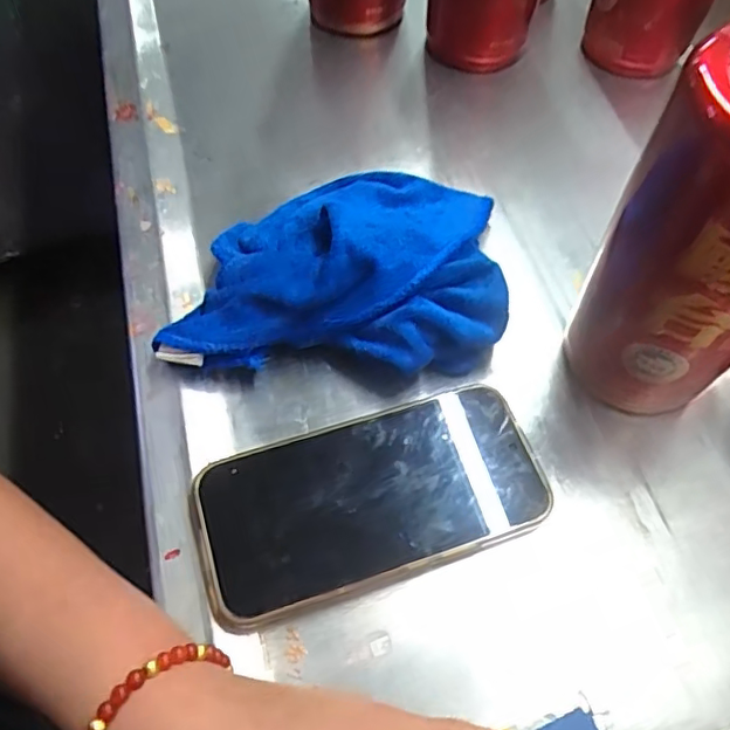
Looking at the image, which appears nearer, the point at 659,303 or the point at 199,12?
the point at 659,303

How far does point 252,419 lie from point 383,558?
0.330 ft

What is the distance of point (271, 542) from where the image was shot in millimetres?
292

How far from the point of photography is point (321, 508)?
30.0 centimetres

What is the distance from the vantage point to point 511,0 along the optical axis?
0.437 meters

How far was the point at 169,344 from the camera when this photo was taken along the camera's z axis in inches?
13.04

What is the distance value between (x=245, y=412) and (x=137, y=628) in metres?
0.123

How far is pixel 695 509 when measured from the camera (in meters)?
0.479

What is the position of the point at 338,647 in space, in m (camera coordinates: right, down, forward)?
(-0.012, 0.124, 0.286)

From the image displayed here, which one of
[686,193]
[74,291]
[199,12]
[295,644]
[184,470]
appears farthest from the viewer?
[74,291]

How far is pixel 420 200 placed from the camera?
0.392m

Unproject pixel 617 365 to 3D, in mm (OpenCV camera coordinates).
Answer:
(119, 0, 309)

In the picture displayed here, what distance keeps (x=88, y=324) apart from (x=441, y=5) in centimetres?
98.0

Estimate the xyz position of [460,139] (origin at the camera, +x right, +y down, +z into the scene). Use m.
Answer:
(0.066, -0.155, 0.449)

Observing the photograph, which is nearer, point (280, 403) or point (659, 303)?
point (659, 303)

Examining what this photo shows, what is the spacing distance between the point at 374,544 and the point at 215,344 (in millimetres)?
127

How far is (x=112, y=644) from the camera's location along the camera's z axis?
0.786ft

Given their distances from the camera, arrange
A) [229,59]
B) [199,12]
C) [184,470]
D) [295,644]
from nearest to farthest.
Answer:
[295,644]
[184,470]
[199,12]
[229,59]

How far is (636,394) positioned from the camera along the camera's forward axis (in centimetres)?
32.3

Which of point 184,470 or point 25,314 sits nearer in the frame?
point 184,470

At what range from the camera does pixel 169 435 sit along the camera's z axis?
33.1cm

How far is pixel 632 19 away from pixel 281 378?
33.5 cm

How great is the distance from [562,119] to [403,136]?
10.8cm
